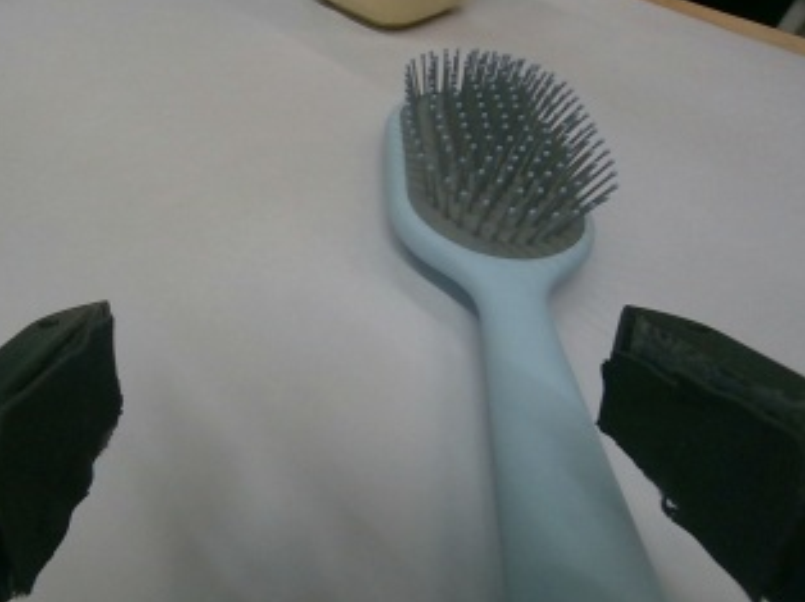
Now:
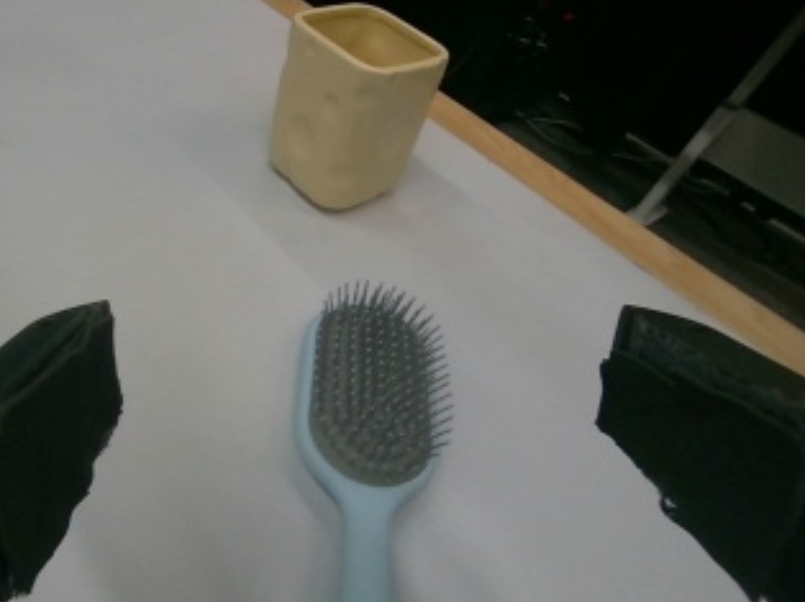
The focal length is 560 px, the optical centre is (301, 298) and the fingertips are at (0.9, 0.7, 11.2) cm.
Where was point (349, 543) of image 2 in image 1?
[492, 329]
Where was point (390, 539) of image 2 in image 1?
[552, 317]
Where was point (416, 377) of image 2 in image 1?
[547, 134]
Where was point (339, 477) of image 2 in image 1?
[464, 252]
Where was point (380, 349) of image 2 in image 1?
[493, 109]
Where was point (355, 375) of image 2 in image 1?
[462, 141]
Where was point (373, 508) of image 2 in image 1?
[519, 282]
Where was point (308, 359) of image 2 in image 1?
[395, 142]
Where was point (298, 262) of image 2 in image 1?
[363, 74]
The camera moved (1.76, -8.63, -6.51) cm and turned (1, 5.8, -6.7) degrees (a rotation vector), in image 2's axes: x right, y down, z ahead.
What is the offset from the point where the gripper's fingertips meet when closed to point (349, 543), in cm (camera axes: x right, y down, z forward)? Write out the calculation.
Same point in image 1: (492, 329)
Lens distortion: small
Corrected for the turn = (492, 329) rotated by (-1, -5.8, 6.7) degrees = (426, 356)
Disparity in y = 356 - 543 = -187 px
Pixels from centre = 356 - 298 = 58 px
Depth = (focal length × move down - pixels from centre × move ahead) / disparity = (560 × (-8.63) - 58 × (-6.51)) / (-187) = (-4832.8 - (-377.58)) / (-187) = -4455.22 / (-187) = 23.8 cm
Right of the camera = (x - centre x) × depth / focal length = (349 - 301) × 23.8 / 560 = 2.0 cm
Down from the camera = (y - centre y) × depth / focal length = (543 - 298) × 23.8 / 560 = 10.4 cm
From the fingertips = (right, down, depth) - fingertips = (2.0, 10.4, 23.8) - (0.9, 0.7, 11.2) = (1.1, 9.7, 12.6) cm
If I closed now, would that point be between the fingertips? no
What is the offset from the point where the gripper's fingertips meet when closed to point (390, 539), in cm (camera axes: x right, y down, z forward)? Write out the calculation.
Same point in image 1: (552, 317)
Lens distortion: small
Corrected for the turn = (552, 317) rotated by (-1, -5.8, 6.7) degrees = (483, 351)
Disparity in y = 351 - 539 = -188 px
Pixels from centre = 351 - 298 = 53 px
Depth = (focal length × move down - pixels from centre × move ahead) / disparity = (560 × (-8.63) - 53 × (-6.51)) / (-188) = (-4832.8 - (-345.03)) / (-188) = -4487.77 / (-188) = 23.9 cm
Right of the camera = (x - centre x) × depth / focal length = (390 - 301) × 23.9 / 560 = 3.8 cm
Down from the camera = (y - centre y) × depth / focal length = (539 - 298) × 23.9 / 560 = 10.3 cm
From the fingertips = (right, down, depth) - fingertips = (3.8, 10.3, 23.9) - (0.9, 0.7, 11.2) = (2.9, 9.6, 12.7) cm
If I closed now, would that point be between the fingertips? no
